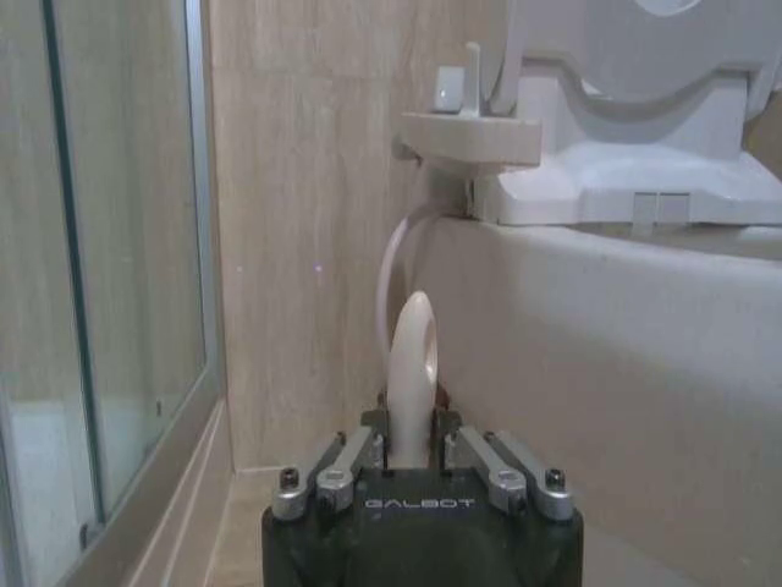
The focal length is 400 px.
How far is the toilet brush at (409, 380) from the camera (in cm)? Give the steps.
Real size: about 2.5 cm
Edges: (387, 380), (436, 380)
Size in the image = 436 - 387 = 49 px
Depth = focal length * real size / size in the image = 400 * 2.5 / 49 = 20.4 cm
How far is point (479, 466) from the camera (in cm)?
14.3
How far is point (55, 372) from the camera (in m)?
0.35
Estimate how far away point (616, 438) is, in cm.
28.8
